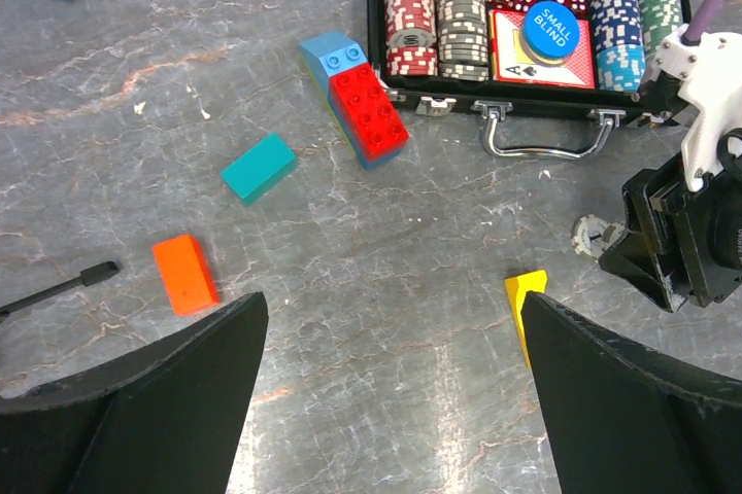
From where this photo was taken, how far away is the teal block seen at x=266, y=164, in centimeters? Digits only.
32.3
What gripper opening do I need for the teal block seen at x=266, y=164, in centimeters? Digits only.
2.9
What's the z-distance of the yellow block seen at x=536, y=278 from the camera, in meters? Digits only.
0.350
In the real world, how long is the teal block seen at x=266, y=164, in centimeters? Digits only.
5.0
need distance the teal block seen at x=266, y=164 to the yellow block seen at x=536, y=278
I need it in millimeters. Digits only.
222
